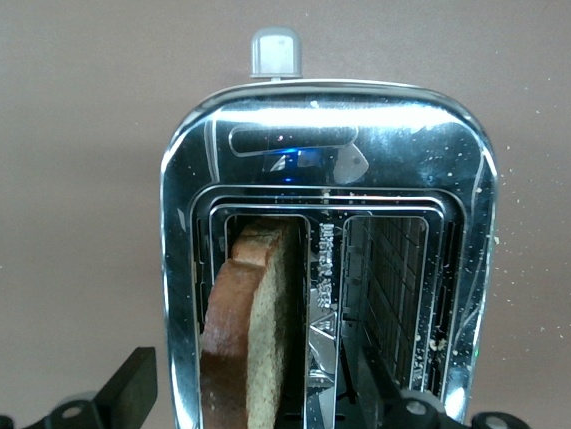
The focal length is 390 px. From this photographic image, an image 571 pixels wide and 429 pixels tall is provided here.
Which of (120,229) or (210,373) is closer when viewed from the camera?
(210,373)

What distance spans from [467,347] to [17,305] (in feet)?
1.329

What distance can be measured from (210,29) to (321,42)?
0.300ft

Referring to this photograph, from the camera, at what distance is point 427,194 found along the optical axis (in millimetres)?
163

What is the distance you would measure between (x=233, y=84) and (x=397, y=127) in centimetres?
20.5

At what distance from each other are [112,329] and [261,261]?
28.9 centimetres

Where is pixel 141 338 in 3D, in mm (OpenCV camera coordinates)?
(-145, 125, 389)

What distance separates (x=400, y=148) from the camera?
0.519ft

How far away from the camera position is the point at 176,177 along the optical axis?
16.3 centimetres

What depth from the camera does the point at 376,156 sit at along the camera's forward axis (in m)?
0.159

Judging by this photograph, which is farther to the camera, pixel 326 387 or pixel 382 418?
pixel 326 387

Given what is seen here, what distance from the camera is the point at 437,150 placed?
15.9 centimetres

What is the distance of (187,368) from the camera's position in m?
0.186

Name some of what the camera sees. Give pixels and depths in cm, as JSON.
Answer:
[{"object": "bread slice", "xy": [250, 342], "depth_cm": 14.8}]

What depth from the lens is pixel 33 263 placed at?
14.50 inches

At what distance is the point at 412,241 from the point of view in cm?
18.2

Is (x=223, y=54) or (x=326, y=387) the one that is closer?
(x=326, y=387)

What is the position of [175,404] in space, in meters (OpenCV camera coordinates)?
(-0.055, 0.095, 0.193)
